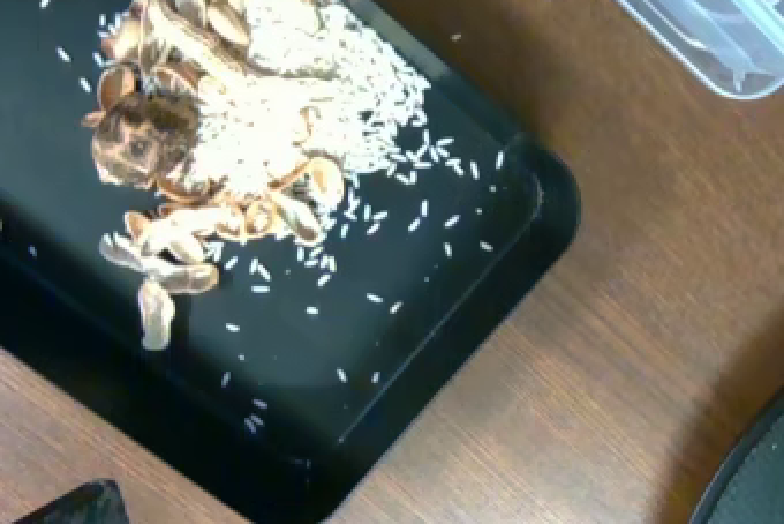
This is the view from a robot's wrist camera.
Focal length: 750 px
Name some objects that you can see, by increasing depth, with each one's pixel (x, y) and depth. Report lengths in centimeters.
- brown mushroom: [141, 141], 29.2 cm
- brown mushroom: [155, 303], 31.3 cm

